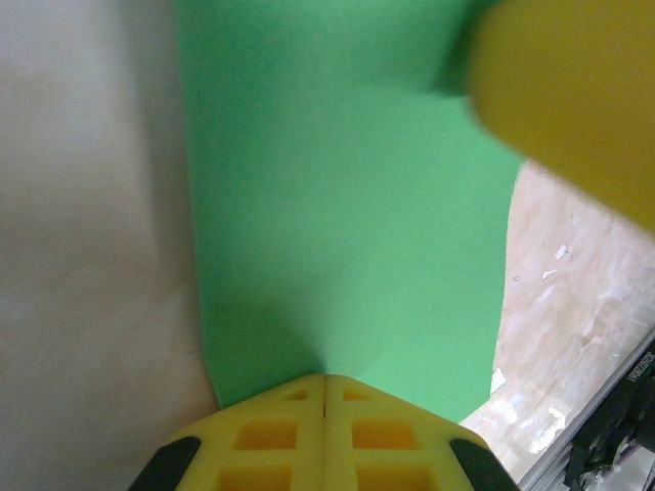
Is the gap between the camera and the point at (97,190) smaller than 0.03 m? no
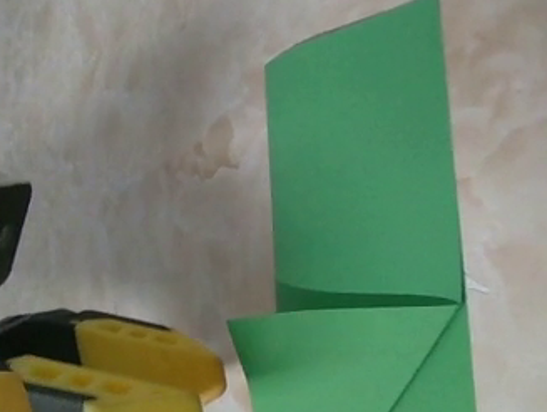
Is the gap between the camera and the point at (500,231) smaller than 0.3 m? yes
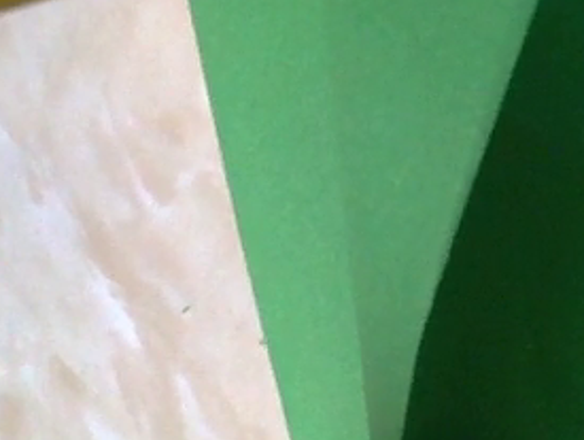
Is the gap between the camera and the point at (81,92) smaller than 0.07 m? no
